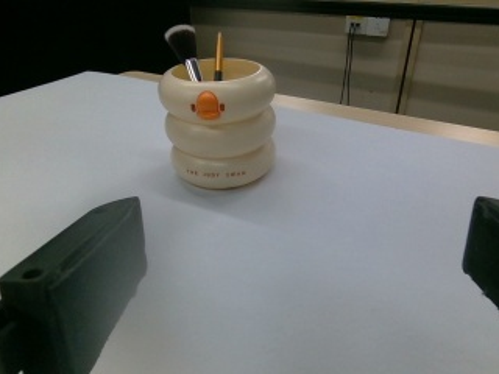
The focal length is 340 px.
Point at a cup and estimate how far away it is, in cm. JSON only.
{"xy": [220, 120], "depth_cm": 27.0}
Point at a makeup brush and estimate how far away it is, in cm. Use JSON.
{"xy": [181, 35], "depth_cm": 30.0}
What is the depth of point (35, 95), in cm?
54.0
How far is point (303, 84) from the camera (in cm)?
161.3
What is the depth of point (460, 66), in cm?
132.6
